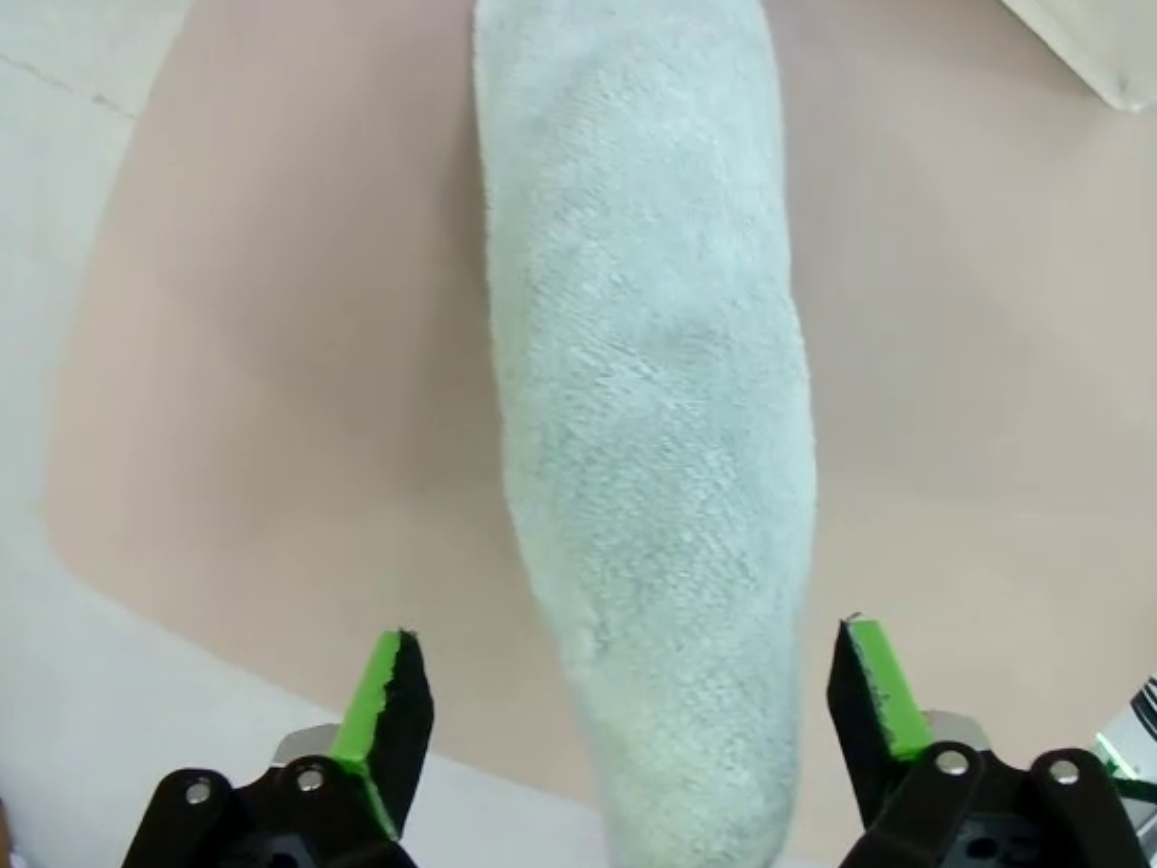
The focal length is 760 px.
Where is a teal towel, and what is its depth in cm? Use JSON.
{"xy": [661, 474], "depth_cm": 13.1}
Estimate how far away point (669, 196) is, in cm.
15.5
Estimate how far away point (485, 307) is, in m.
0.256
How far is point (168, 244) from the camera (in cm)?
23.5
